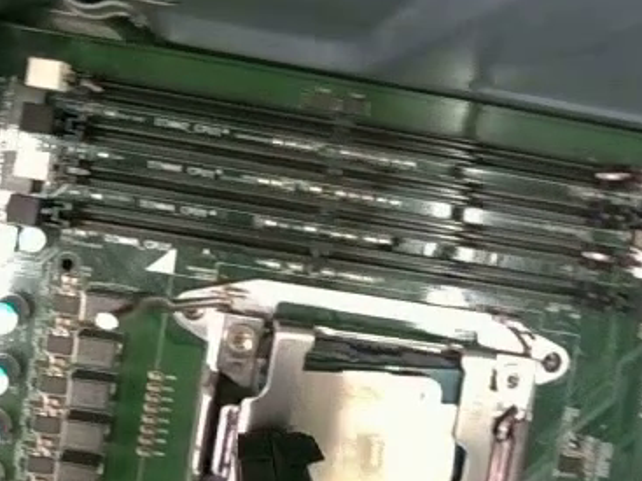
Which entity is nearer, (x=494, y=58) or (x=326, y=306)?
(x=494, y=58)

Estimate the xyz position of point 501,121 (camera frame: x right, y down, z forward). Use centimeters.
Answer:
(4.5, -3.0, 18.2)

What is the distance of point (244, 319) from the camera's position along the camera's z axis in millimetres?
170

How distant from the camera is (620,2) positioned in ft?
0.331

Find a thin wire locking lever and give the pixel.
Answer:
[167, 301]

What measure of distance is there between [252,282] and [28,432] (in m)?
0.067

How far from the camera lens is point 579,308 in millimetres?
192

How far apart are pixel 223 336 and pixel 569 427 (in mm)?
95

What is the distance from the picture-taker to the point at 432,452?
0.180 meters

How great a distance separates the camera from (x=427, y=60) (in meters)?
0.154

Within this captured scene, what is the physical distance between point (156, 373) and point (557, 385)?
0.343 ft

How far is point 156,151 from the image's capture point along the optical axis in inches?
6.48

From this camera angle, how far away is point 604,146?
0.616ft

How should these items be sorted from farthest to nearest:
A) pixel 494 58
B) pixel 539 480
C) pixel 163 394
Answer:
1. pixel 539 480
2. pixel 163 394
3. pixel 494 58

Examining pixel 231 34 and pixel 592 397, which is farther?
pixel 592 397

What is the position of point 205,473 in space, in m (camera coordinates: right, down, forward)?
(-0.029, 0.057, 0.172)

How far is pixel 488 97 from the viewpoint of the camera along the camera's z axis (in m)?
0.179

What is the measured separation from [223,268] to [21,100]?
0.064 metres
